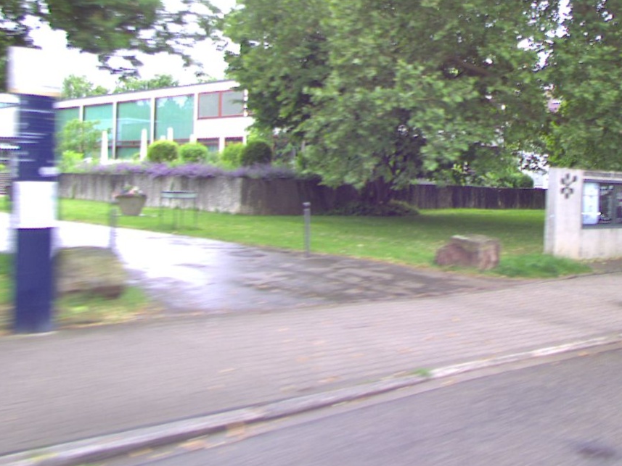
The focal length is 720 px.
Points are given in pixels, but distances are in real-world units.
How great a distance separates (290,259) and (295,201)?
1618cm

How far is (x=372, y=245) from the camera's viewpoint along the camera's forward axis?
16227 mm

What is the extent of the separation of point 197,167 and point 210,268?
18.4 meters

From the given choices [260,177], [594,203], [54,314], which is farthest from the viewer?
[260,177]

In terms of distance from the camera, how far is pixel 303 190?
29.9 m

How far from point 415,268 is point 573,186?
3.87m

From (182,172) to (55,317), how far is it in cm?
2328

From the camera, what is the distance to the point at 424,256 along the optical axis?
544 inches

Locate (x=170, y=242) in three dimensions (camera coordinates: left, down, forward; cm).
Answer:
(303, 19, 1588)

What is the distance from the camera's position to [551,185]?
13.9 m

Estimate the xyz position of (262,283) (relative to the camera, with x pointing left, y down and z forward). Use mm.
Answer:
(685, 689, 10370)

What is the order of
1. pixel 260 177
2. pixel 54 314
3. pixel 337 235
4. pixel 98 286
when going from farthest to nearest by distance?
pixel 260 177 → pixel 337 235 → pixel 98 286 → pixel 54 314

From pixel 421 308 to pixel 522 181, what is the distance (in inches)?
1479

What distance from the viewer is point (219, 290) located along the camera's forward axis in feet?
31.3

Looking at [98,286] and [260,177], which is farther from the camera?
[260,177]

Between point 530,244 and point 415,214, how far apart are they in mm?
13818

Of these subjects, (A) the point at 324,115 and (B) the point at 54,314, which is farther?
(A) the point at 324,115

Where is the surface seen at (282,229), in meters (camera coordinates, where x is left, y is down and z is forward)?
(0.77, -0.10, 20.30)

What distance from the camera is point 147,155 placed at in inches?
1328

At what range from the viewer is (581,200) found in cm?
1429

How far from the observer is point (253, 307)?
8.60m

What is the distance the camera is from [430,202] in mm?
36394

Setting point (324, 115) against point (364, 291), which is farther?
point (324, 115)
